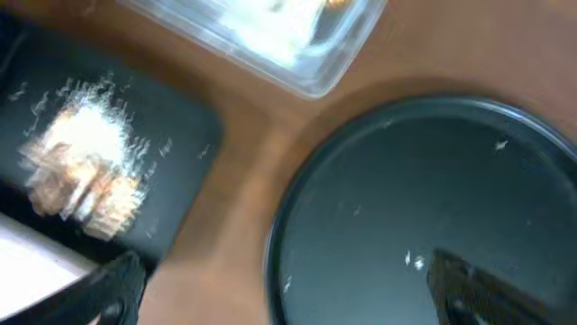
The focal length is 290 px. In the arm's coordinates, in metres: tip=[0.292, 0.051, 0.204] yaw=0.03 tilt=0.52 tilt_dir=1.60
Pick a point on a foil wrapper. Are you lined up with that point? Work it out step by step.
Foil wrapper: pixel (280, 18)
Going straight down, the gripper lands at: (288, 209)
Offset right in the picture ≈ -0.009 m
Offset up in the picture ≈ 0.190 m
Picture right, in the arm's axes = (cos(yaw), sin(yaw)) = (cos(0.03), sin(0.03)) = (1.000, 0.030)
Picture up, in the arm's axes = (-sin(yaw), cos(yaw)) = (-0.030, 1.000)
Move = offset right · picture right + offset up · picture up = -0.009 · (1.000, 0.030) + 0.190 · (-0.030, 1.000) = (-0.015, 0.190) m
New position = tip + move = (0.292, 0.051) + (-0.015, 0.190) = (0.277, 0.241) m
Distance to move = √((-0.015)² + 0.190²) = 0.191 m
Lined up (within 0.02 m)? 0.191 ≥ 0.02, so no
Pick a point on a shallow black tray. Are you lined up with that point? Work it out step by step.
Shallow black tray: pixel (180, 143)
Going straight down, the gripper lands at: (288, 209)
Offset right in the picture ≈ -0.116 m
Offset up in the picture ≈ 0.068 m
Picture right, in the arm's axes = (cos(yaw), sin(yaw)) = (cos(0.03), sin(0.03)) = (1.000, 0.030)
Picture up, in the arm's axes = (-sin(yaw), cos(yaw)) = (-0.030, 1.000)
Move = offset right · picture right + offset up · picture up = -0.116 · (1.000, 0.030) + 0.068 · (-0.030, 1.000) = (-0.118, 0.065) m
New position = tip + move = (0.292, 0.051) + (-0.118, 0.065) = (0.174, 0.116) m
Distance to move = √((-0.118)² + 0.065²) = 0.135 m
Lined up (within 0.02 m)? 0.135 ≥ 0.02, so no
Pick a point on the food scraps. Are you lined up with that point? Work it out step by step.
Food scraps: pixel (81, 176)
Going straight down, the gripper lands at: (288, 209)
Offset right in the picture ≈ -0.212 m
Offset up in the picture ≈ 0.031 m
Picture right, in the arm's axes = (cos(yaw), sin(yaw)) = (cos(0.03), sin(0.03)) = (1.000, 0.030)
Picture up, in the arm's axes = (-sin(yaw), cos(yaw)) = (-0.030, 1.000)
Move = offset right · picture right + offset up · picture up = -0.212 · (1.000, 0.030) + 0.031 · (-0.030, 1.000) = (-0.213, 0.025) m
New position = tip + move = (0.292, 0.051) + (-0.213, 0.025) = (0.079, 0.076) m
Distance to move = √((-0.213)² + 0.025²) = 0.214 m
Lined up (within 0.02 m)? 0.214 ≥ 0.02, so no
